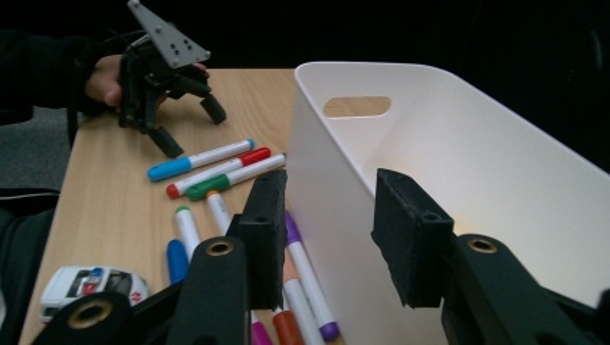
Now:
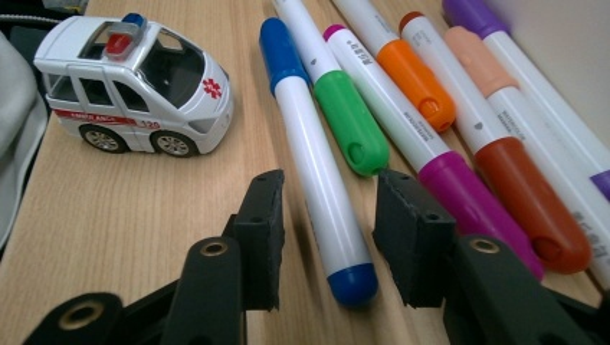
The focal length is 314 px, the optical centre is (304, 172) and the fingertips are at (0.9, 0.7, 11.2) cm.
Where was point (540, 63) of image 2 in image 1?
[312, 261]
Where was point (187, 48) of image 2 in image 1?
[123, 273]
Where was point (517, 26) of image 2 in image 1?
[305, 237]
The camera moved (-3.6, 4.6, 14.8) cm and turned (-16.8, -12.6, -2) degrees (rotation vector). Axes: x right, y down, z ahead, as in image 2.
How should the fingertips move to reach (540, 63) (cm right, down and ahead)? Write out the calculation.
In image 1: (312, 261)
Lens distortion: small
Corrected for the turn = (312, 261) rotated by (16.8, 12.6, 2) degrees = (380, 169)
Disparity in x = 380 - 540 = -160 px
Pixels from centre = 380 - 304 = 76 px
Depth = (focal length × move right - pixels from centre × move ahead) / disparity = (314 × (-3.6) - 76 × 14.8) / (-160) = (-1130.4 - 1124.8) / (-160) = -2255.2 / (-160) = 14.1 cm
Right of the camera = (x - centre x) × depth / focal length = (540 - 304) × 14.1 / 314 = 10.6 cm
Down from the camera = (y - centre y) × depth / focal length = (63 - 172) × 14.1 / 314 = -4.9 cm
From the fingertips = (right, down, depth) - fingertips = (10.6, -4.9, 14.1) - (0.9, 0.7, 11.2) = (9.7, -5.6, 2.9) cm
Would closing now pinch that exact spot? no
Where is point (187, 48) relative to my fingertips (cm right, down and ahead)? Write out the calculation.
In image 1: (123, 273)
Lens distortion: small
Corrected for the turn = (123, 273) rotated by (16.8, 12.6, 2) degrees = (210, 168)
Disparity in y = 168 - 48 = 120 px
Pixels from centre = 168 - 172 = -4 px
Depth = (focal length × move down - pixels from centre × move ahead) / disparity = (314 × 4.6 - (-4) × 14.8) / 120 = (1444.4 - (-59.2)) / 120 = 1503.6 / 120 = 12.5 cm
Right of the camera = (x - centre x) × depth / focal length = (187 - 304) × 12.5 / 314 = -4.7 cm
Down from the camera = (y - centre y) × depth / focal length = (48 - 172) × 12.5 / 314 = -4.9 cm
From the fingertips = (right, down, depth) - fingertips = (-4.7, -4.9, 12.5) - (0.9, 0.7, 11.2) = (-5.6, -5.6, 1.3) cm
Would closing now pinch that exact spot? no
